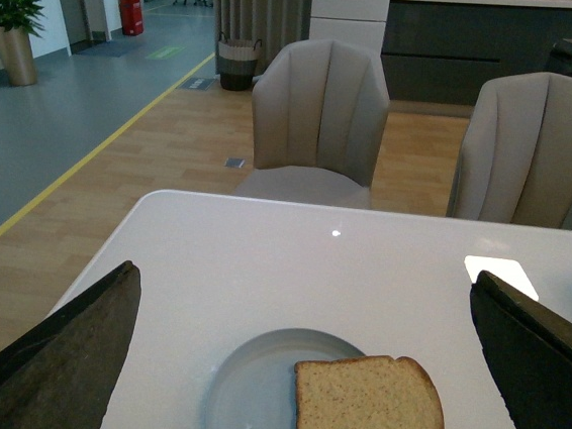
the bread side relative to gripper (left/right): right
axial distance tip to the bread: 16.5 cm
